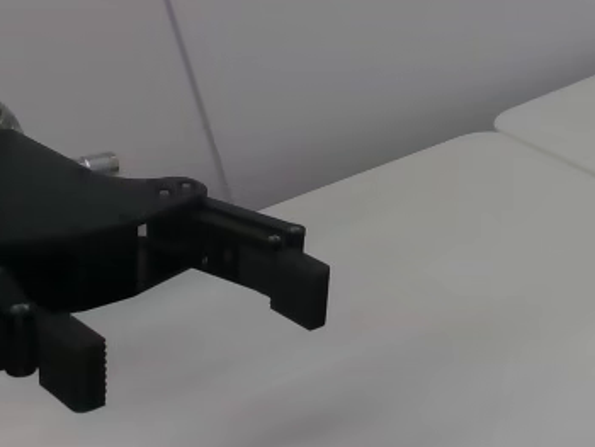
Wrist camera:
Question: What's the camera depth reading for pixel (85, 148)?
Answer: approx. 83.0 cm

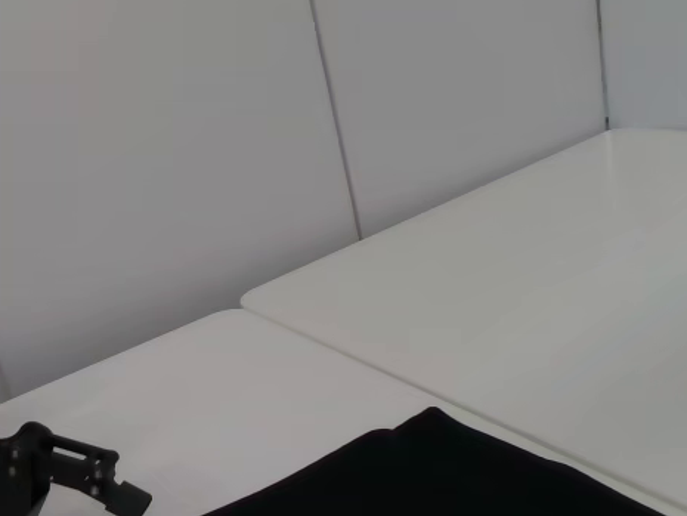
Question: What's the camera depth reading for pixel (219, 312)?
Answer: approx. 87.9 cm

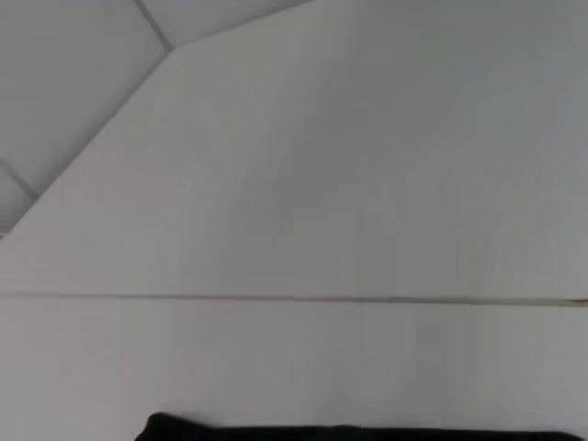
Question: What's the camera depth reading for pixel (130, 152)?
Answer: approx. 78.3 cm

